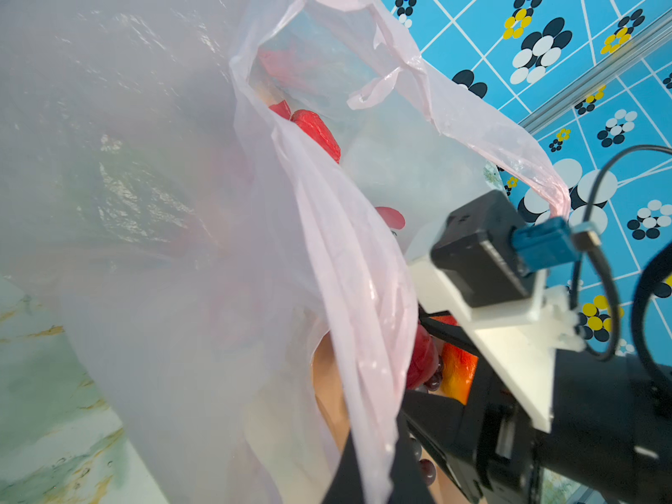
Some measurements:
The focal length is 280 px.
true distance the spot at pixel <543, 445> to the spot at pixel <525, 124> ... 841mm
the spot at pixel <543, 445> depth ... 121mm
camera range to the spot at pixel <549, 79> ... 597mm
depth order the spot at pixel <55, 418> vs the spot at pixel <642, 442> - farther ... the spot at pixel <55, 418>
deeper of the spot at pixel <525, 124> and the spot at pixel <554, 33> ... the spot at pixel <525, 124>
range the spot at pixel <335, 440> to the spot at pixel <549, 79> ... 826mm
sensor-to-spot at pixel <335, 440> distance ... 250mm
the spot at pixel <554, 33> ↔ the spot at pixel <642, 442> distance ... 723mm
